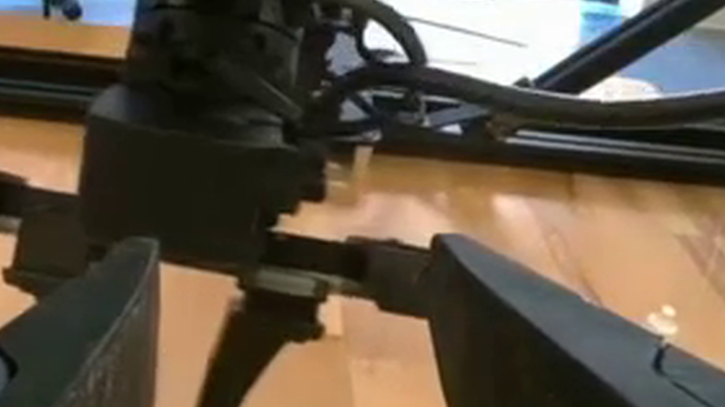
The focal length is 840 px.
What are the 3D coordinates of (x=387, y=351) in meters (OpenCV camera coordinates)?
(0.010, 0.075, 0.450)

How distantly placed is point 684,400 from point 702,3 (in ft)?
1.854

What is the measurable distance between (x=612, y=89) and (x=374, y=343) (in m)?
0.379

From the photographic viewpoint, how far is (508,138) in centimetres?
62.7

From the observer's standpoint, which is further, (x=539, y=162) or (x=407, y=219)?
(x=539, y=162)

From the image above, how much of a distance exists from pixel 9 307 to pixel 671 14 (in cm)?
45.3

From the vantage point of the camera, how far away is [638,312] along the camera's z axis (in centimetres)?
52.4

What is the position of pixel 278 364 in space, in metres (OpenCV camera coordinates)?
(-0.043, 0.079, 0.425)

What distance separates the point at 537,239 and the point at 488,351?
474 mm

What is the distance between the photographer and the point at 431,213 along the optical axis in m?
0.562

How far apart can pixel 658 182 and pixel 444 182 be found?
169 millimetres

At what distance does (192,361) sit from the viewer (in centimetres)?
41.3

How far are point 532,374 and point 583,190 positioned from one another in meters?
0.556

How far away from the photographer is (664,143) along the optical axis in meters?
0.677

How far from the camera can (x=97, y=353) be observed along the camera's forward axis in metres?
0.071

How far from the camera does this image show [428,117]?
0.623 meters

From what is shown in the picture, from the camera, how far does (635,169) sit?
0.651m

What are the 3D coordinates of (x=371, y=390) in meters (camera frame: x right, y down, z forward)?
(0.002, 0.090, 0.425)

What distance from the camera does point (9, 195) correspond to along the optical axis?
24.1cm
